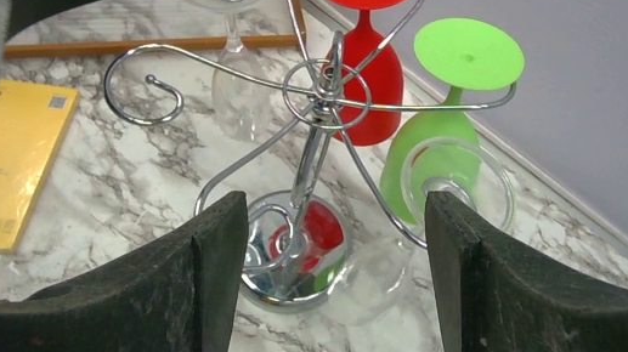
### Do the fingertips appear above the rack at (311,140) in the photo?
No.

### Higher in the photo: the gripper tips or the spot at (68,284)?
The gripper tips.

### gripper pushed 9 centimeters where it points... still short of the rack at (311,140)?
Yes.

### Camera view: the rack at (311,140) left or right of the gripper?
Left.

